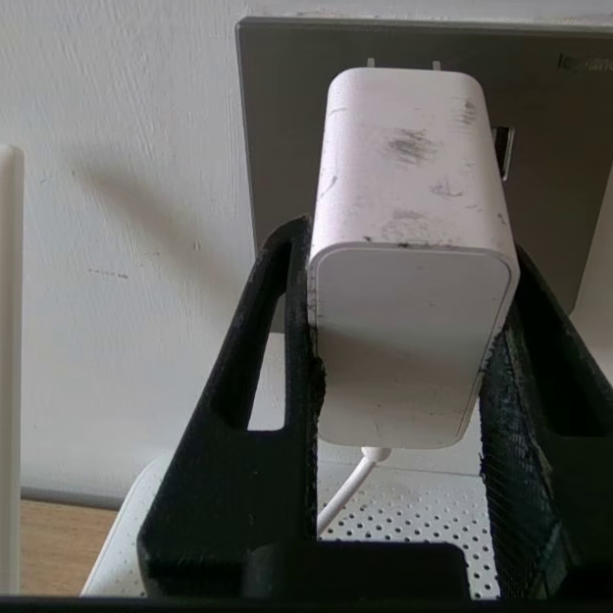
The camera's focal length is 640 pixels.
Prompt: If this photo were flipped left to right, which half would the adapter appear in, left or right?
Response: left

Prompt: Would moving the wall socket a bit to the right, as the camera sees it, bring it sideways closer to the adapter?
Response: no

Prompt: If you cut the photo vertically between the wall socket and the router, would the router be on the right-hand piece?
Response: no

Prompt: Scanning this photo from bottom to top, which do you reach first, the adapter or the router?
Response: the router

Prompt: Were the photo printed and hung upside down on a wall, which of the router or the wall socket would be seen nearer the ceiling?
Response: the router

